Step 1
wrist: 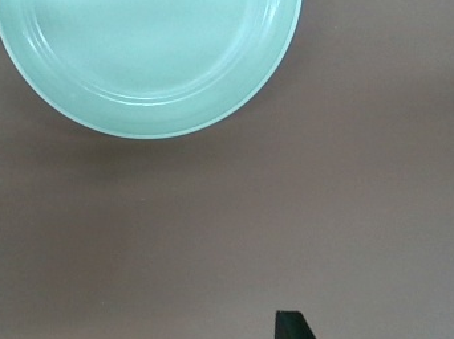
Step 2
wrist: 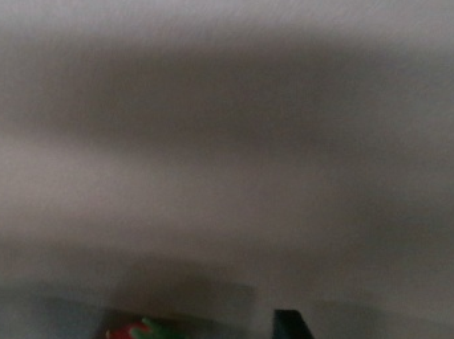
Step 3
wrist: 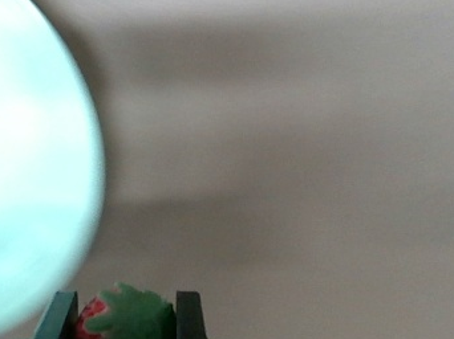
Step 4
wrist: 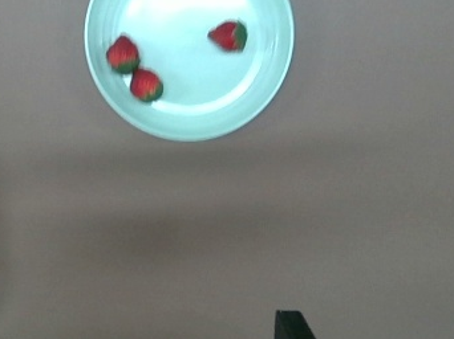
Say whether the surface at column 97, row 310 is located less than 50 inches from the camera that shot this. Yes
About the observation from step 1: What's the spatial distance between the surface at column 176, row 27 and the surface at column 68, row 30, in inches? Approx. 3 inches
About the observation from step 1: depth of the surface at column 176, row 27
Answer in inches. Approx. 14 inches
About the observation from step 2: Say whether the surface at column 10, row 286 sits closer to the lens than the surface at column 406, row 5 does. No
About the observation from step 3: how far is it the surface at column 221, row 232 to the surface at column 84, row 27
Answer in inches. Approx. 5 inches
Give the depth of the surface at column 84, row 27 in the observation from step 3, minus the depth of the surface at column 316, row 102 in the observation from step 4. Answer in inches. -12 inches
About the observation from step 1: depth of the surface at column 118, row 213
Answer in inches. Approx. 16 inches
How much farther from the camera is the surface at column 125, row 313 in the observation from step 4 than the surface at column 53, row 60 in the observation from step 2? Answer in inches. 17 inches
